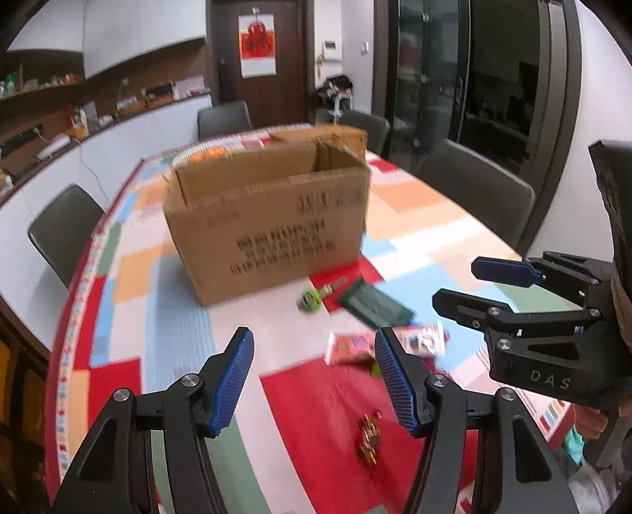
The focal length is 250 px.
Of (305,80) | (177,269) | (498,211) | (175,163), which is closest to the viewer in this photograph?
(177,269)

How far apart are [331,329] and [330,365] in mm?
47

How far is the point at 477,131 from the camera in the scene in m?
2.501

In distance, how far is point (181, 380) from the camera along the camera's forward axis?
0.234 feet

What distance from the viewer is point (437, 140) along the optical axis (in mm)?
1439

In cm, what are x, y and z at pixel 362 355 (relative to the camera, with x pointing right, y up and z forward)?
(4.9, -10.0, 24.1)

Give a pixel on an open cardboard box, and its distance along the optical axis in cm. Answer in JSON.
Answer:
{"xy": [272, 219], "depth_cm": 26.1}

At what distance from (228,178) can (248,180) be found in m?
0.032

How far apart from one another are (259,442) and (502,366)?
215 mm

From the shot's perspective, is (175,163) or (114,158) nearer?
(175,163)

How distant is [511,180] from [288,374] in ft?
2.134

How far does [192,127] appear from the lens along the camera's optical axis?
161.1cm

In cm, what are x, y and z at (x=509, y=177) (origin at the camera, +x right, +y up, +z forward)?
(48.9, 20.7, 47.5)

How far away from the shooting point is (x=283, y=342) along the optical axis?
10.78 inches

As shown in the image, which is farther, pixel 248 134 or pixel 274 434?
pixel 248 134

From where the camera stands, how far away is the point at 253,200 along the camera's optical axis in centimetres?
23.7

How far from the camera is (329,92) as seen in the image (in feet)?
6.211

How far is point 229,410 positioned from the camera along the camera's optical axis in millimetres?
75
